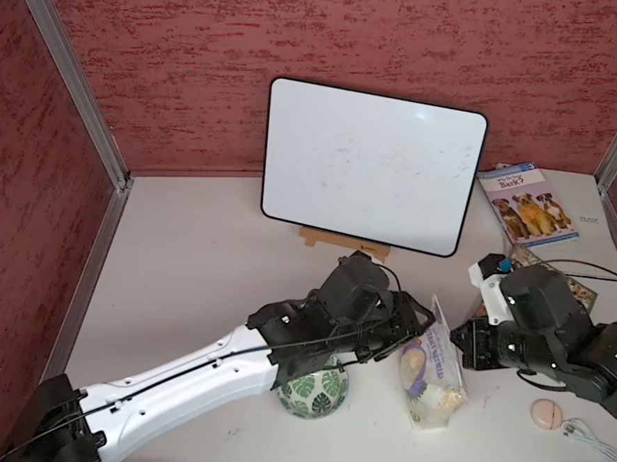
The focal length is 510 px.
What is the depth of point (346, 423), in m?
0.86
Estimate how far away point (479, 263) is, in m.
0.69
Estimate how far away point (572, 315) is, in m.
0.54
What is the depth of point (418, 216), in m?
0.98
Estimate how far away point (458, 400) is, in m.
0.78
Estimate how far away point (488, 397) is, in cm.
89.1
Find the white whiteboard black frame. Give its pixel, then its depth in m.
(393, 175), 0.975 m
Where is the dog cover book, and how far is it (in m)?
(531, 214), 1.131 m
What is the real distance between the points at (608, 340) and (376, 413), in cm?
46.6
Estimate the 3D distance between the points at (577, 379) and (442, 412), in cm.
33.3
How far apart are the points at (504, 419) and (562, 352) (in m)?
0.40
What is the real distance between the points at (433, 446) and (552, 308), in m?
0.43
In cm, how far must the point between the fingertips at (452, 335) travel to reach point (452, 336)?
0.7
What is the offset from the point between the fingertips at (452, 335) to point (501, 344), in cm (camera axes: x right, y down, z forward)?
3.4, -1.5, -11.9
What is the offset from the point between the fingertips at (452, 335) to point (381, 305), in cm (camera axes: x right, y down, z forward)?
-10.9, -5.4, -6.3
